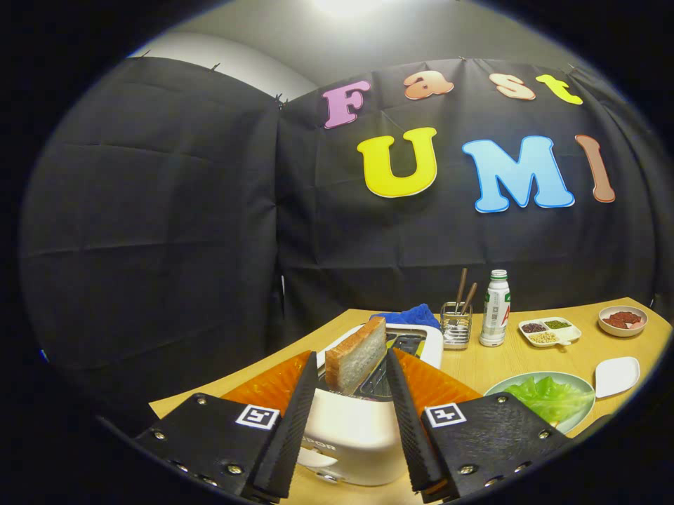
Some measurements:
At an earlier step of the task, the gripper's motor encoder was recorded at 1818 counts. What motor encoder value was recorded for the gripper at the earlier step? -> 1818 counts
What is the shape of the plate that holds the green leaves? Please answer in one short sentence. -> The plate is round.
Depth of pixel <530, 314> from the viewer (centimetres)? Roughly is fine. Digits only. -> 50
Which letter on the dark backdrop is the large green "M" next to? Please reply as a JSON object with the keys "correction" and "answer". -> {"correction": "The large M is blue, not green.", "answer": "It is between the yellow U and the brown I."}
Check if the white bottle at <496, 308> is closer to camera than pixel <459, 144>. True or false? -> True
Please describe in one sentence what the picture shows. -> A gripper holds a slice of bread above a white toaster on a table set with various food items and containers, in front of a black curtain decorated with colourful letters.
